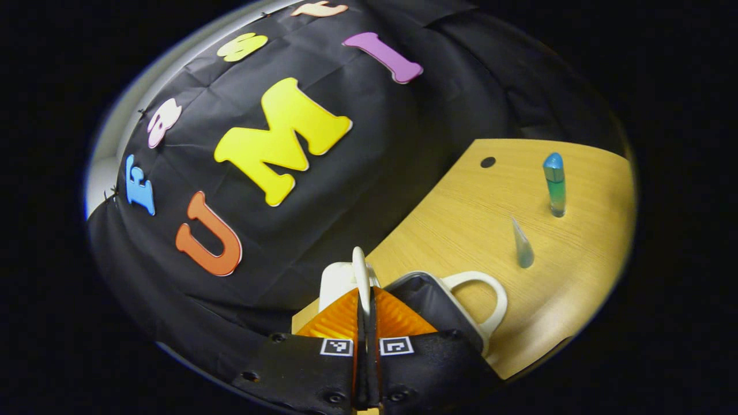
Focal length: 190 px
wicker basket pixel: not in the image
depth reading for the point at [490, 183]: 40.0 centimetres
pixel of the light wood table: [460, 218]
